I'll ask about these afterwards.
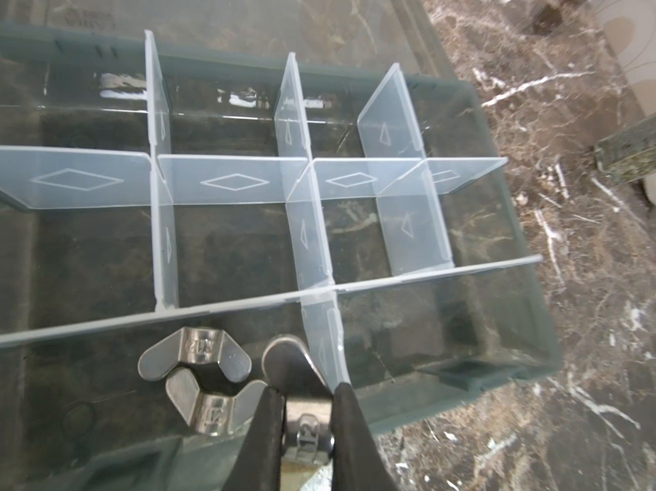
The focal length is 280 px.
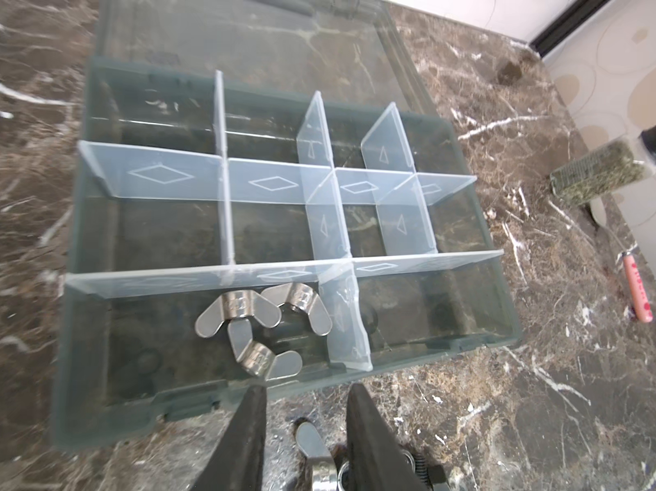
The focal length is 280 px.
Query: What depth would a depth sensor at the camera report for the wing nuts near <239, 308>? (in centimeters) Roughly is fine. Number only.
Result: 18
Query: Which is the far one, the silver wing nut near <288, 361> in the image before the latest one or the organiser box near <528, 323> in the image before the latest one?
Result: organiser box
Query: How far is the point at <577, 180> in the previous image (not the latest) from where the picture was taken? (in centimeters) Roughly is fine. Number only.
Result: 33
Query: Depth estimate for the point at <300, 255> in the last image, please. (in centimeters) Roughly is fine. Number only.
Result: 23
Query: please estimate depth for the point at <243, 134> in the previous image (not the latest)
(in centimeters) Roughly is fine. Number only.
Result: 19
